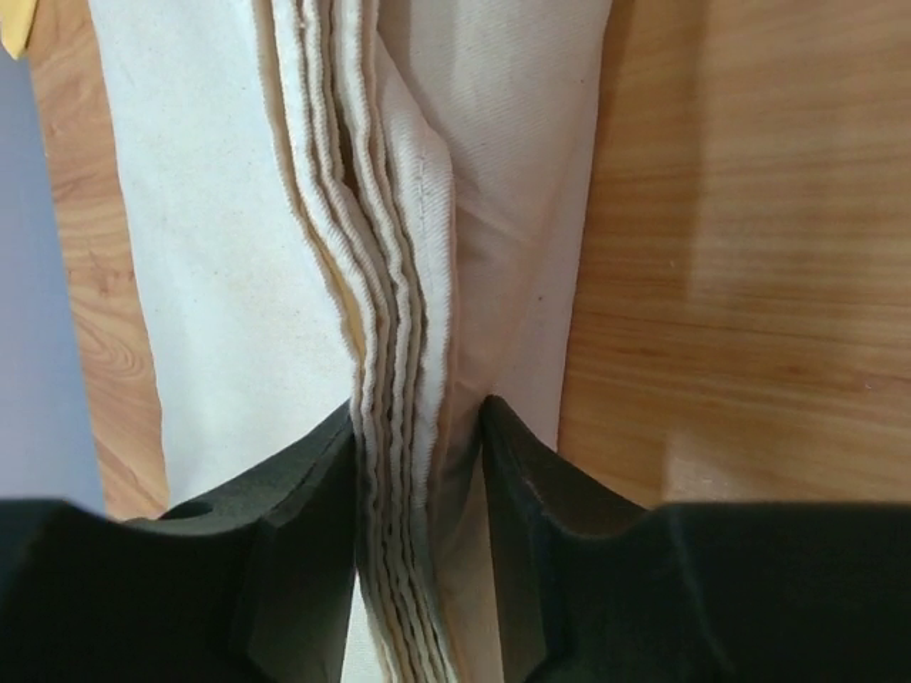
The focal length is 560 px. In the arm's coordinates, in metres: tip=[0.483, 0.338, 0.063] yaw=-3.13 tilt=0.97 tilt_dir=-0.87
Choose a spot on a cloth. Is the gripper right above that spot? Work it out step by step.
Cloth: pixel (356, 174)
Spot straight below the gripper: (511, 384)
Offset right in the image ~ 0.013 m (as if seen from straight overhead; perspective puts the point's pixel left of the landing spot)
Offset up in the image ~ 0.058 m
Image right, in the arm's axes = (cos(yaw), sin(yaw)) = (cos(-3.13), sin(-3.13)) = (-1.000, -0.012)
Image up, in the arm's axes = (-sin(yaw), cos(yaw)) = (0.012, -1.000)
Move = offset right * image right + offset up * image up = 0.013 * (-1.000, -0.012) + 0.058 * (0.012, -1.000) = (-0.012, -0.058) m
Goal = tip + move = (0.483, 0.338) + (-0.012, -0.058) = (0.471, 0.280) m
Distance to move = sqrt((-0.012)**2 + (-0.058)**2) = 0.059 m
Lined up (within 0.02 m)? 0.059 >= 0.02, so no
